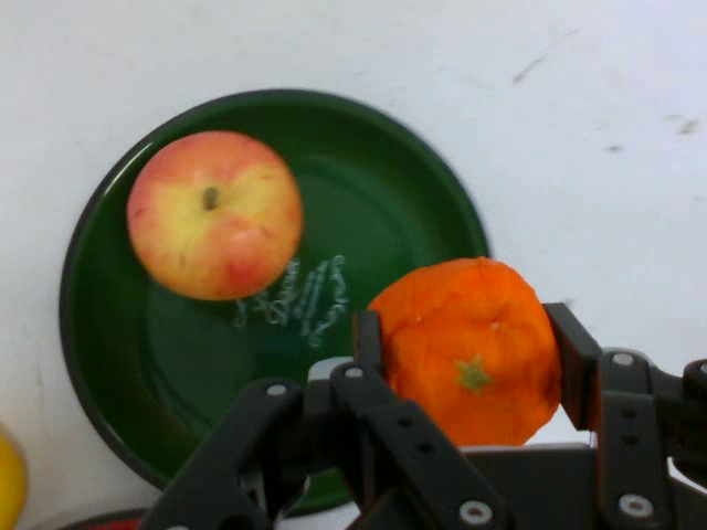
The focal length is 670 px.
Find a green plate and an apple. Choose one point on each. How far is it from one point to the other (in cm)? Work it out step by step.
Green plate: at (158, 359), depth ≈ 35.6 cm
Apple: at (214, 203), depth ≈ 30.6 cm
Difference across the image ≈ 8.8 cm
Depth difference = 35.6 - 30.6 = 5.0 cm
Straight-line distance = √(difference across the image² + depth difference²) = √(8.8² + 5.0²) = 10.1 cm
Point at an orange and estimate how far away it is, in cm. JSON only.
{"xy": [470, 347], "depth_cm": 17.3}
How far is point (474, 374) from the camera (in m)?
0.17
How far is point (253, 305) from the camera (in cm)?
36.7
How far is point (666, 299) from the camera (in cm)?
37.4
